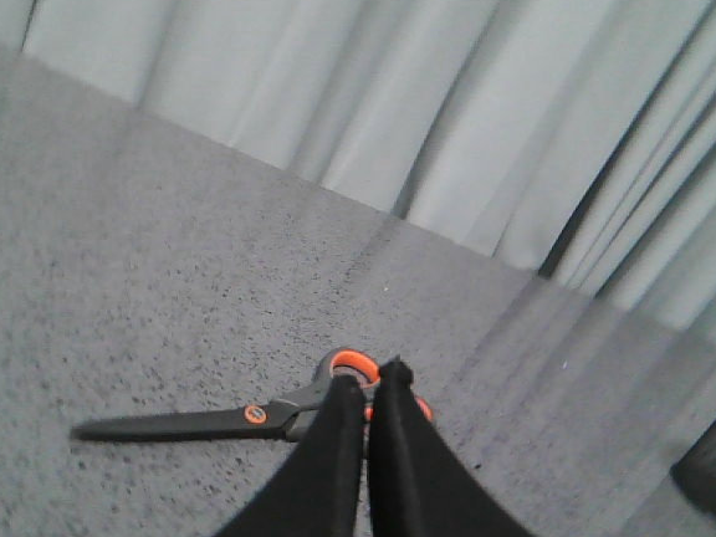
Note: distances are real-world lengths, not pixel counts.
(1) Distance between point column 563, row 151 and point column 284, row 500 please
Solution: about 743 mm
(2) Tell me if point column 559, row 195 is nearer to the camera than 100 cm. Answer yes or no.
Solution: yes
